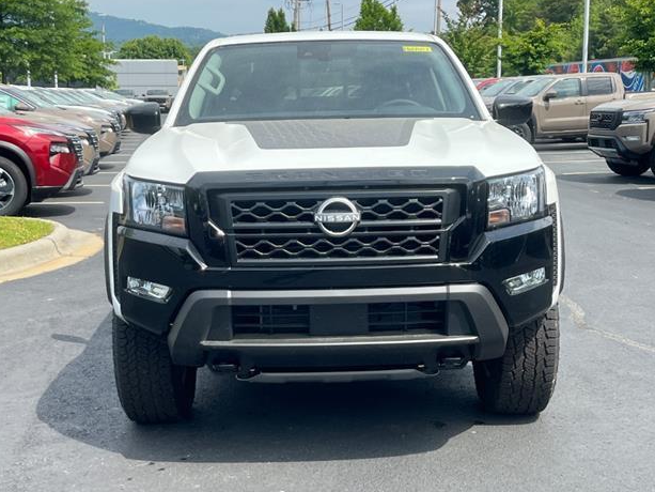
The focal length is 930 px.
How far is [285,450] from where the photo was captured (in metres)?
4.13

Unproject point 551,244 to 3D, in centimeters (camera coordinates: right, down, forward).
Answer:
(93, -1, 387)

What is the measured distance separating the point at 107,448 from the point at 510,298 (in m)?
1.91

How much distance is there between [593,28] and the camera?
76746 millimetres

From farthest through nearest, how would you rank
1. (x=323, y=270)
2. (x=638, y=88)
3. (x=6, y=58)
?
(x=638, y=88)
(x=6, y=58)
(x=323, y=270)

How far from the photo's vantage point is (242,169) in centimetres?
371

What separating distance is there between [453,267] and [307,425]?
4.07 feet

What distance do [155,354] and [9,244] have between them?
5021 millimetres

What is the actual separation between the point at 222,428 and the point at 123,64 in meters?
67.8

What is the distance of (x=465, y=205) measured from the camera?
3679mm

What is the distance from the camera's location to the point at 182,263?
3.67 m

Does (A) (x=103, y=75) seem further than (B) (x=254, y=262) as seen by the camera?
Yes

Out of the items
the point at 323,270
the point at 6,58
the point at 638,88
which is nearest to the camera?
the point at 323,270

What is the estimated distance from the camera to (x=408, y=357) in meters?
3.76

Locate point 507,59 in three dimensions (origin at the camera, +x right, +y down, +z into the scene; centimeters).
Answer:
(707, -734, 3661)

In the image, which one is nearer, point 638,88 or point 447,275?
point 447,275

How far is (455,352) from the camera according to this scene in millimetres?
3813

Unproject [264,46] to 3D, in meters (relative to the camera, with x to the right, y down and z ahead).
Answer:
(-0.37, -1.18, 5.52)

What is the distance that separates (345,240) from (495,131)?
1.25 metres

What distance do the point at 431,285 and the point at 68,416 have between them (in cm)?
206

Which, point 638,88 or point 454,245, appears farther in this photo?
point 638,88

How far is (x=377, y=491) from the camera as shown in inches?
145

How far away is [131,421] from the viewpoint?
14.8 ft
